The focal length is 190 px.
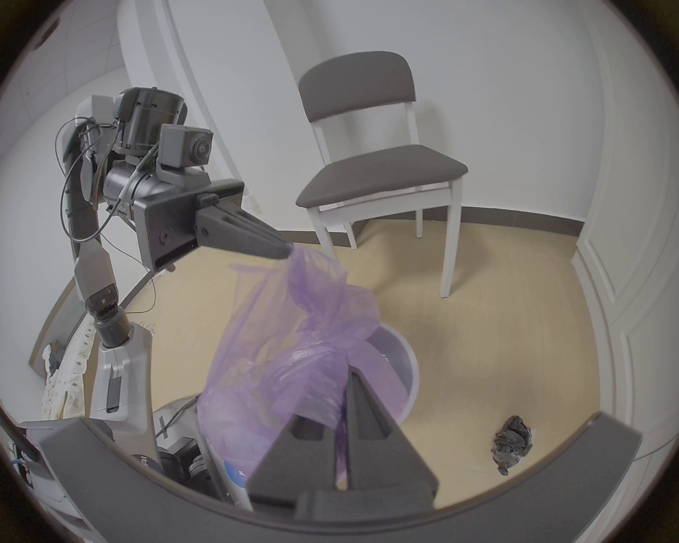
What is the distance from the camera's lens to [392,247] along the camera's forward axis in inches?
34.36

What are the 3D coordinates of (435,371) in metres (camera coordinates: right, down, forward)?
(0.263, 0.275, 0.442)

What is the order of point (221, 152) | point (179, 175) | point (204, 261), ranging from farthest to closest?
point (204, 261) > point (221, 152) > point (179, 175)

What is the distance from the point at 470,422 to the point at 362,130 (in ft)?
3.798

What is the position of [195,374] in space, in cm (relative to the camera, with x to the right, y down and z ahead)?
(-63.9, 45.7, 63.2)

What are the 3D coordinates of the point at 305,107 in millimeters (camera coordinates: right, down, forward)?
(-119, -573, 519)

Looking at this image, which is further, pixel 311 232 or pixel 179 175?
pixel 311 232

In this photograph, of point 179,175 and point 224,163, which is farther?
point 224,163

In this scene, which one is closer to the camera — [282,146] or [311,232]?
[282,146]

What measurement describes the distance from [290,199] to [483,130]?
37.86 inches

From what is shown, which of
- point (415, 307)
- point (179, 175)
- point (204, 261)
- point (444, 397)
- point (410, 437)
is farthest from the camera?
point (204, 261)

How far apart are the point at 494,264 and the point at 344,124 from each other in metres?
0.921

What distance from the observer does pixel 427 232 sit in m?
0.878

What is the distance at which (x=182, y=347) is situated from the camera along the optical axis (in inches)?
30.36

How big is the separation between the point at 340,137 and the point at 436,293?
0.792 m

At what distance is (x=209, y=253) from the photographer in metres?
1.581

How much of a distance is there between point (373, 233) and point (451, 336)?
0.667m

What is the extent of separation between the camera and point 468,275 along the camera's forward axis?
629 mm

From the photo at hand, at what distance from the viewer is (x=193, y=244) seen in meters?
0.127

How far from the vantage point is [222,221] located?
0.379 ft

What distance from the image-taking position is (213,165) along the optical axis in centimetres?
95.3

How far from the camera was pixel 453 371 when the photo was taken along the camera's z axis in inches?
16.71

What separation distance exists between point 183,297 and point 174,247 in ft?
4.881
